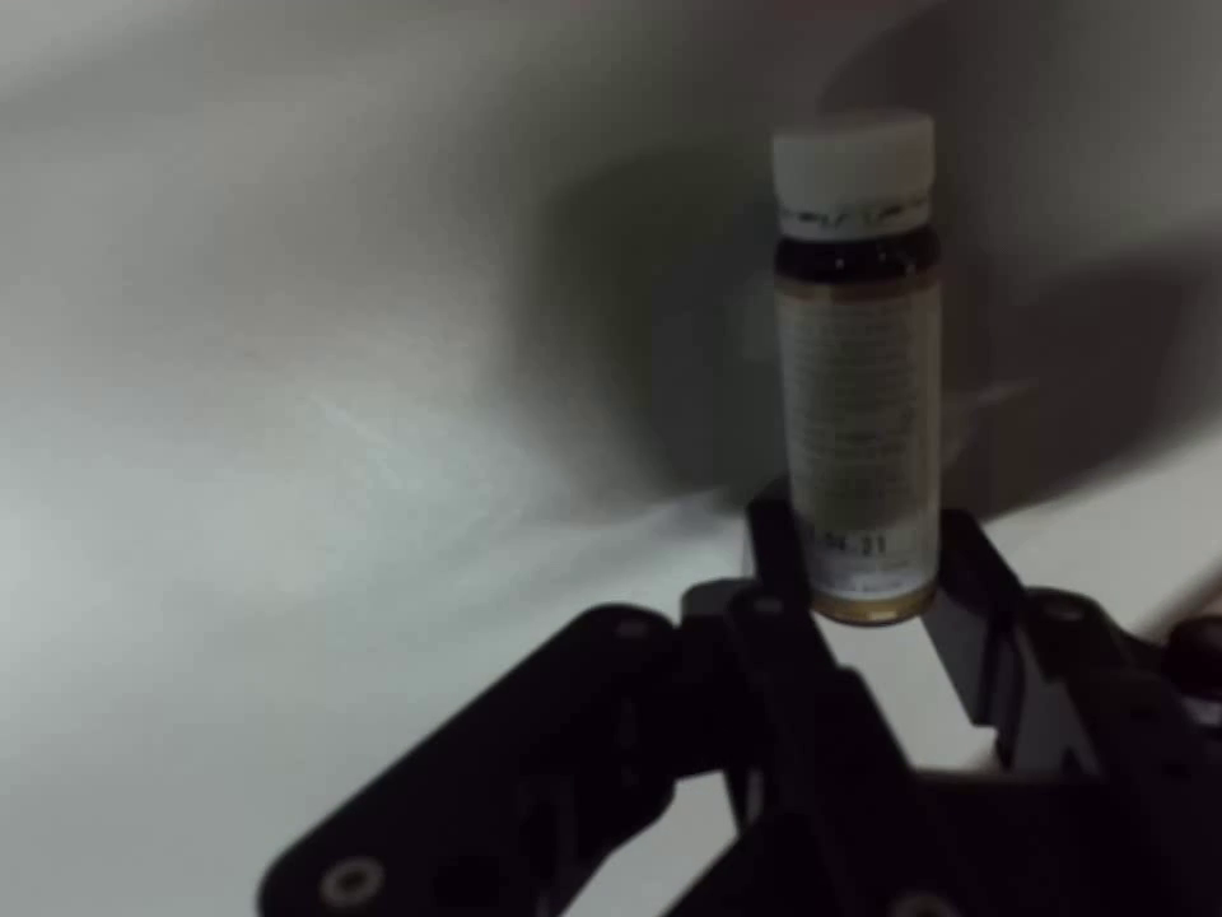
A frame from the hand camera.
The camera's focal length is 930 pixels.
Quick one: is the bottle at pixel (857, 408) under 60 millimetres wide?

Yes.

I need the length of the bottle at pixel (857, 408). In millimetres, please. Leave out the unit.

77

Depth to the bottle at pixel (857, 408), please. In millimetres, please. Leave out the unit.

135

